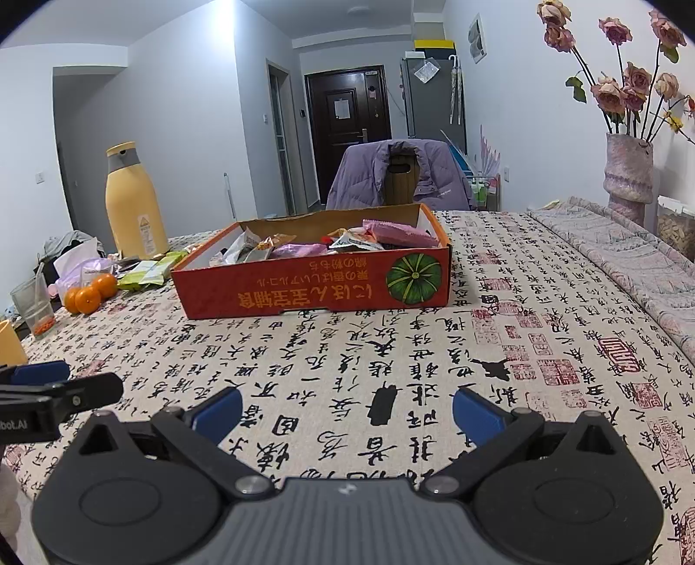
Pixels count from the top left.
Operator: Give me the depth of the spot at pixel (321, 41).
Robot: 336 centimetres
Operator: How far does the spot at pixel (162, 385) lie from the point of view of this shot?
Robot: 28 centimetres
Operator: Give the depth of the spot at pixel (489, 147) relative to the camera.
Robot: 195 centimetres
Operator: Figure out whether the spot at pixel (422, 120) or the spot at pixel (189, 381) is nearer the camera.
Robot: The spot at pixel (189, 381)
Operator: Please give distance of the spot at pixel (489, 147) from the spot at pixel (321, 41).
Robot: 333 centimetres
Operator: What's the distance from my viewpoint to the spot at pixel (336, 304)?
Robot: 36 centimetres
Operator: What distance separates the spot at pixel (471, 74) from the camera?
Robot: 196 centimetres
